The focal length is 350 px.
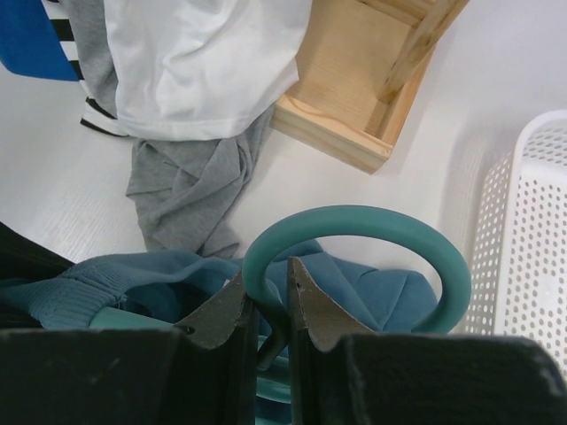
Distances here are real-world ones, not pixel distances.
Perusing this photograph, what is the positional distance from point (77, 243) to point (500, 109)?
539 millimetres

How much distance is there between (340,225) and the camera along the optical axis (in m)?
0.08

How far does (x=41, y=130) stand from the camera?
38.1 centimetres

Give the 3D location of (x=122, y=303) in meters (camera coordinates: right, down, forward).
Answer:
(-0.073, 0.040, 0.156)

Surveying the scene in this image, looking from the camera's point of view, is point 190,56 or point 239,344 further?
point 190,56

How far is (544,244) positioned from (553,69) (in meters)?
0.26

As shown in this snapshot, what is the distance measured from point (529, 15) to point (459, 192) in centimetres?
31.0

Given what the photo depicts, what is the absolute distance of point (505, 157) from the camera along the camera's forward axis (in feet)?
1.19

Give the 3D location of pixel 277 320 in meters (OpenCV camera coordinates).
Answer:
(-0.002, 0.032, 0.106)

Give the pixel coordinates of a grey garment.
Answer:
(186, 190)

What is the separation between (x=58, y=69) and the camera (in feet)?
1.27

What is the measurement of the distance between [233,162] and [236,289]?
0.836 feet

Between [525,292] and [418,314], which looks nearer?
[418,314]

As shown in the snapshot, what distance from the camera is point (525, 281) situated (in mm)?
400

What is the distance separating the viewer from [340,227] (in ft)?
0.26

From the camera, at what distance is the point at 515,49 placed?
483mm

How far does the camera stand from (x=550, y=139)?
1.276 ft

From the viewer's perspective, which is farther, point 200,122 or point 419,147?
point 419,147
